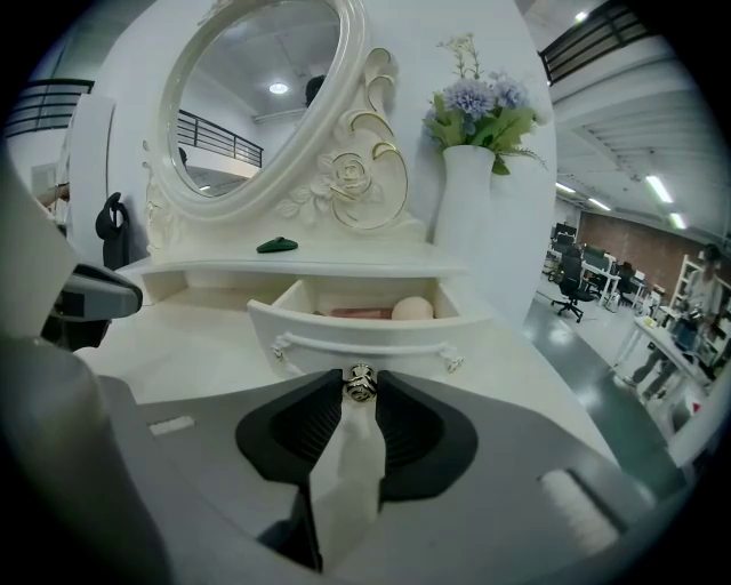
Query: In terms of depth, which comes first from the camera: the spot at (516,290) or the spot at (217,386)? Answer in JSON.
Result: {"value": "spot at (217,386)"}
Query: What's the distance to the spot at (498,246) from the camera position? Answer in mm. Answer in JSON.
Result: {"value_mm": 268}
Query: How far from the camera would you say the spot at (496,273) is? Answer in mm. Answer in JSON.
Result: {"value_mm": 290}
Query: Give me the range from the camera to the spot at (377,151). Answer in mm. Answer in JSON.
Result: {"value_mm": 210}
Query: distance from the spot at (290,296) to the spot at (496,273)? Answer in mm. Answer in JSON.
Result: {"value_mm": 355}
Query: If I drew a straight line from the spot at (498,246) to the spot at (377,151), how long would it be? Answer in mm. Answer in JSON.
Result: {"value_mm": 264}
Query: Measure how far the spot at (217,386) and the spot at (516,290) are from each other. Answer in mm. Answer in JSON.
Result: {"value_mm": 511}
